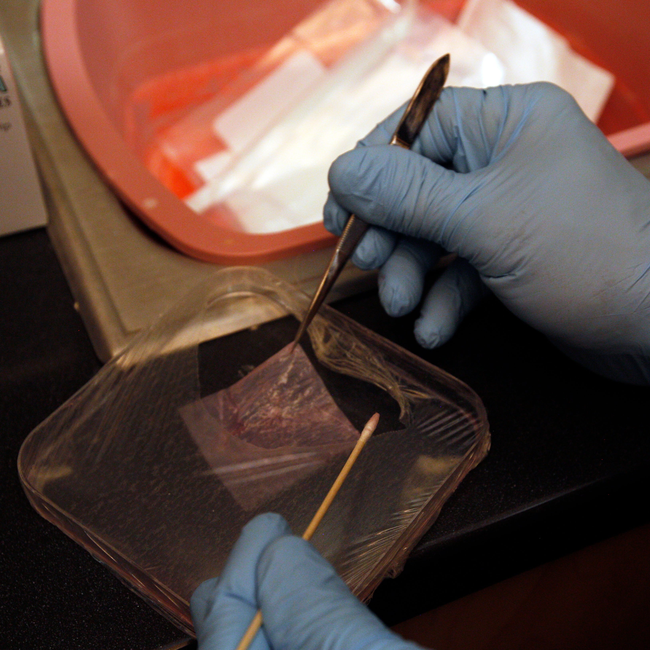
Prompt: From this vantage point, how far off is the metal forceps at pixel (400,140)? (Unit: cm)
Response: 45.1 centimeters

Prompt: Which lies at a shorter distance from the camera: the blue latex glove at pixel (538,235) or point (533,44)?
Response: the blue latex glove at pixel (538,235)

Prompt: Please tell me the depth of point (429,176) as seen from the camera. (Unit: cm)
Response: 43.1 centimeters

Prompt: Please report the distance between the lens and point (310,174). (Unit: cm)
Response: 55.9 centimeters

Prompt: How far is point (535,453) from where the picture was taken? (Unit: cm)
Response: 43.0 centimeters

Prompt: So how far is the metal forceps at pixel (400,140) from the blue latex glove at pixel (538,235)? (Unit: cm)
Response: 6.9 centimeters

